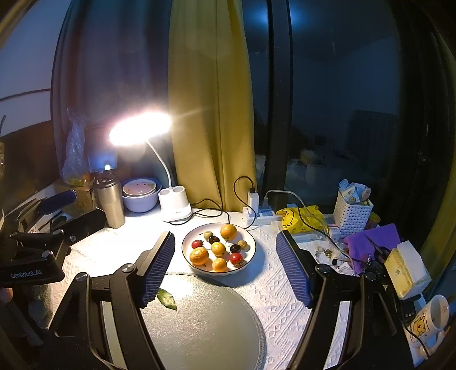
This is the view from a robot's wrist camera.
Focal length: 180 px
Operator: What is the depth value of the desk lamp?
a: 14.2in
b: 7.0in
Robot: a: 14.2in
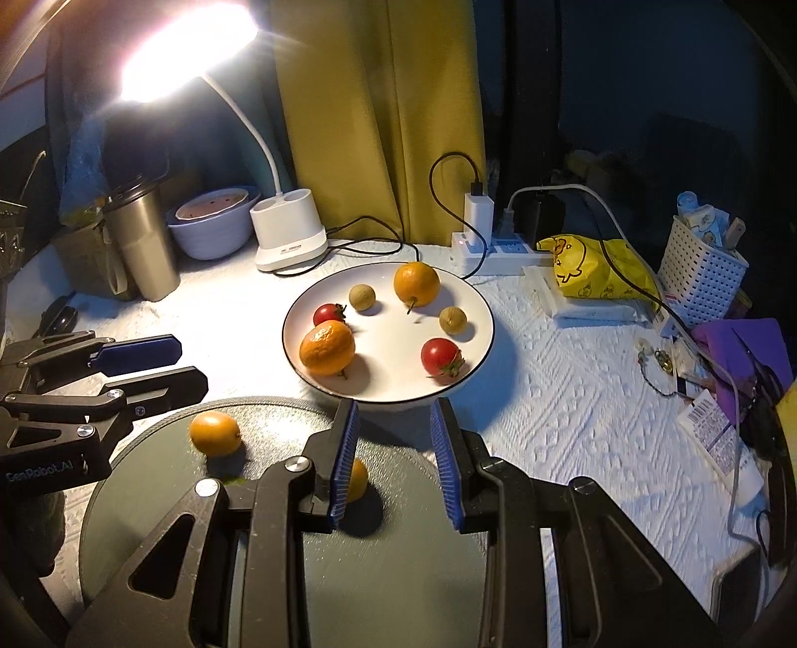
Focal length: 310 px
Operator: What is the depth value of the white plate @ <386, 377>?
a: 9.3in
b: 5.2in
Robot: a: 9.3in
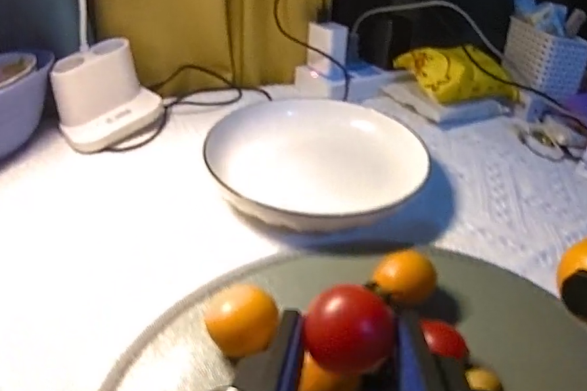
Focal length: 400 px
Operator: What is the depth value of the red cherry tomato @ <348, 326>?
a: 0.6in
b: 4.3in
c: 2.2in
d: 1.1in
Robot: b: 4.3in
